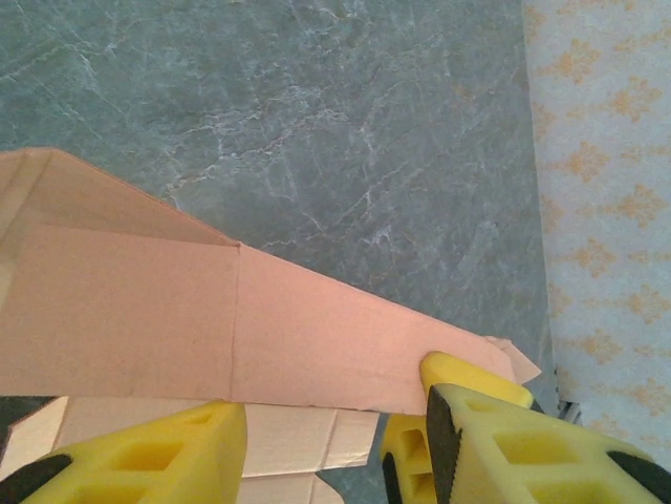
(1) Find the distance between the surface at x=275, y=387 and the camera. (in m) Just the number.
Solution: 0.101
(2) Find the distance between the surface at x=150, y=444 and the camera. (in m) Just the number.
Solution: 0.070
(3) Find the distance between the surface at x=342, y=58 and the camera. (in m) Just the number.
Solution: 0.269
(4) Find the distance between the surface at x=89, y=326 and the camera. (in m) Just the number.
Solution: 0.081
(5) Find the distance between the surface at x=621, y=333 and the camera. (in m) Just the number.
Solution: 0.602
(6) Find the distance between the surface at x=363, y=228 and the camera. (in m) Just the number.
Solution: 0.281
